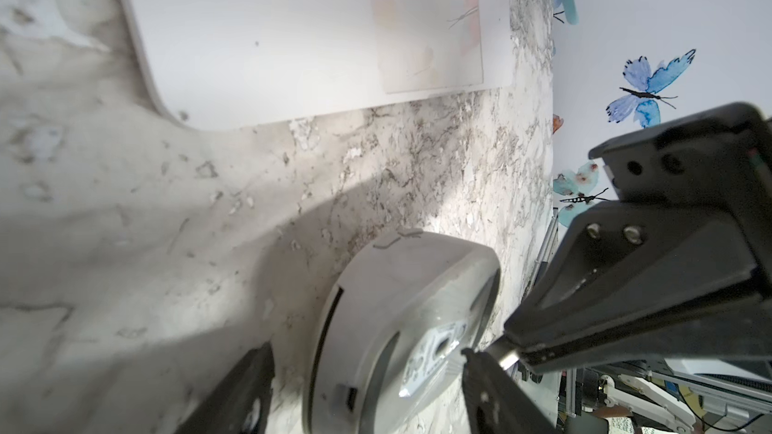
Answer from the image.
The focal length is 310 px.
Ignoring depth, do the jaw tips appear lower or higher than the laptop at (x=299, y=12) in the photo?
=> Lower
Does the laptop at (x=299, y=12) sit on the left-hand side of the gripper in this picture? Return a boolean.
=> True
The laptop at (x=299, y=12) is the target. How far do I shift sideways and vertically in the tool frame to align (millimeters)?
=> left by 21, up by 91
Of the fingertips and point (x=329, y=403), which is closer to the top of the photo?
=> The fingertips
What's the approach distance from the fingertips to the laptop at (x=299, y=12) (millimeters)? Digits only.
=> 47
